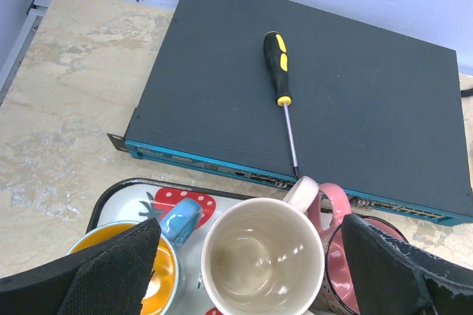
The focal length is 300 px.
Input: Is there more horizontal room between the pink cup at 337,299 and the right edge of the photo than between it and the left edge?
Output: No.
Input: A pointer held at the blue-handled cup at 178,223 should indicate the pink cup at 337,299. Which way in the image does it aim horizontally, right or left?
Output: Right.
